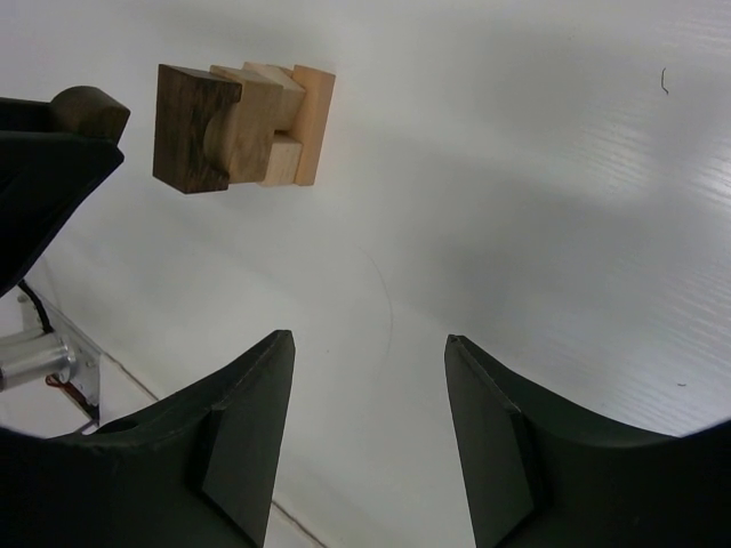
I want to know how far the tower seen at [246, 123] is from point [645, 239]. 21.7 cm
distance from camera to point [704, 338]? 21.2 cm
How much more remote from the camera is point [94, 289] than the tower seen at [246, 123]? 27.9 cm
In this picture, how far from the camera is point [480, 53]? 23.7 cm
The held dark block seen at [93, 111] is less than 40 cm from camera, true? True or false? True
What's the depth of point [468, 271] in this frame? 26.9 cm
